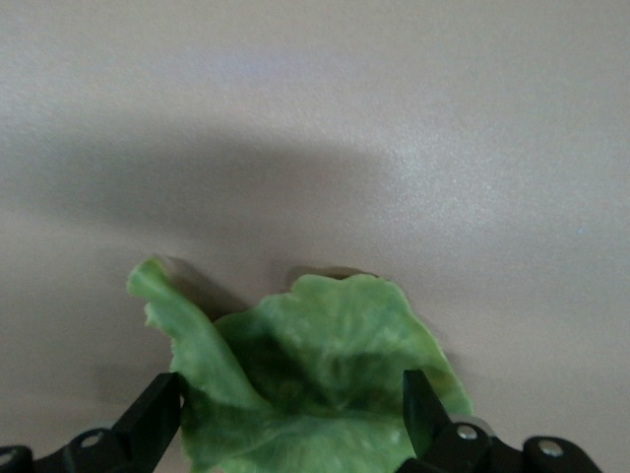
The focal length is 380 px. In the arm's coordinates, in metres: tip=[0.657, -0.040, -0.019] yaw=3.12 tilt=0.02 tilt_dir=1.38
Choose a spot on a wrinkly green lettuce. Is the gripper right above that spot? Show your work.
Wrinkly green lettuce: at (293, 378)
Going straight down, the gripper lands at: (292, 376)
Offset right in the picture ≈ 0.003 m
Offset up in the picture ≈ 0.013 m
Picture right, in the arm's axes = (cos(yaw), sin(yaw)) = (cos(3.12), sin(3.12)) = (-1.000, 0.022)
Picture up, in the arm's axes = (-sin(yaw), cos(yaw)) = (-0.022, -1.000)
Move = offset right × picture right + offset up × picture up = 0.003 × (-1.000, 0.022) + 0.013 × (-0.022, -1.000) = (-0.003, -0.013) m
New position = tip + move = (0.657, -0.040) + (-0.003, -0.013) = (0.654, -0.053) m
Length of the move = √((-0.003)² + (-0.013)²) = 0.013 m
Lined up (within 0.02 m)? 0.013 < 0.02, so yes
